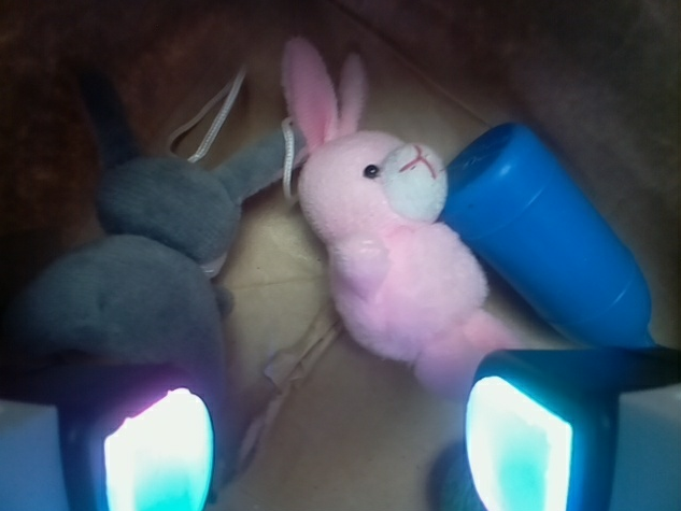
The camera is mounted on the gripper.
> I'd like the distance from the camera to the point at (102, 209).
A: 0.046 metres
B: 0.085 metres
B
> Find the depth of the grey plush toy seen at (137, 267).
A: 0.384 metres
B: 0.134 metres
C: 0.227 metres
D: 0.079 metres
D
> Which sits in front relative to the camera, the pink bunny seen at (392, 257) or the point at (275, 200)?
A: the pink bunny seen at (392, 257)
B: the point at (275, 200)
A
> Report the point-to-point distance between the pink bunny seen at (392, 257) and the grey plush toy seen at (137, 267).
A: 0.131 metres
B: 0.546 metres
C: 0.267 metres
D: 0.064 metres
D
